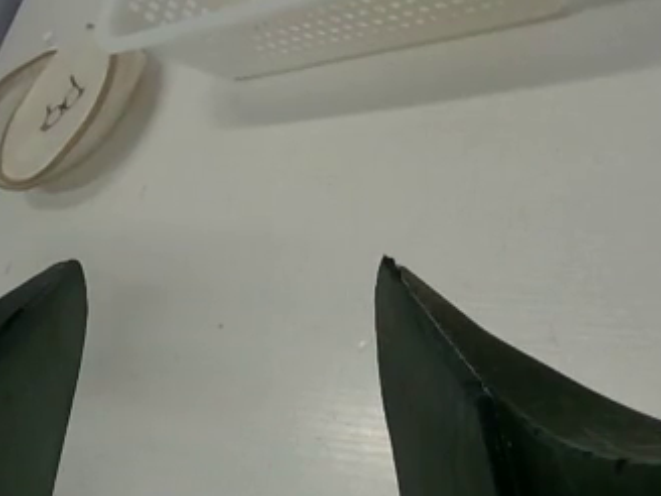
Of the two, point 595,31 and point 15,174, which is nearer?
point 595,31

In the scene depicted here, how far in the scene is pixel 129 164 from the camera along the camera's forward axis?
641 millimetres

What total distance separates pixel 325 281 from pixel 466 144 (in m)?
0.11

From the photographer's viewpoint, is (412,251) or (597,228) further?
(412,251)

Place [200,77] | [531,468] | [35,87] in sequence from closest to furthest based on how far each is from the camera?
[531,468] < [200,77] < [35,87]

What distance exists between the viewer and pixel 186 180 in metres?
0.59

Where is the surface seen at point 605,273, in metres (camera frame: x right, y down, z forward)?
(0.127, 0.011, 0.384)

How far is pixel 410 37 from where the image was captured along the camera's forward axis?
0.49 metres

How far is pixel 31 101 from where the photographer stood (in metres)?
0.74

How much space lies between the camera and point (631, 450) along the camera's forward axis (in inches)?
2.68

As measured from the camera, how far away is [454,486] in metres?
0.09

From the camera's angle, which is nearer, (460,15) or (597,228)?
(597,228)

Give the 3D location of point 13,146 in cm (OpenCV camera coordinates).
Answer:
(-29.9, -9.5, 71.8)

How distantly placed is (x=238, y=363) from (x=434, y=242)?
0.463 feet

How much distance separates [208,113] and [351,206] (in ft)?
0.59

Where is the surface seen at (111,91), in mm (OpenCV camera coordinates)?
(-186, -133, 653)

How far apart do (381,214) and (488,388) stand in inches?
15.12

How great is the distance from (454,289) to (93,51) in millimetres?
456

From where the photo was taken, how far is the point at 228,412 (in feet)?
1.56

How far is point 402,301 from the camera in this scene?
0.407 feet

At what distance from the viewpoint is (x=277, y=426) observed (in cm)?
45.3

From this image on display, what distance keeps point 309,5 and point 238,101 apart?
0.565 feet

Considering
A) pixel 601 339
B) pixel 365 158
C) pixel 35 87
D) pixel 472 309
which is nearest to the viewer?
pixel 601 339
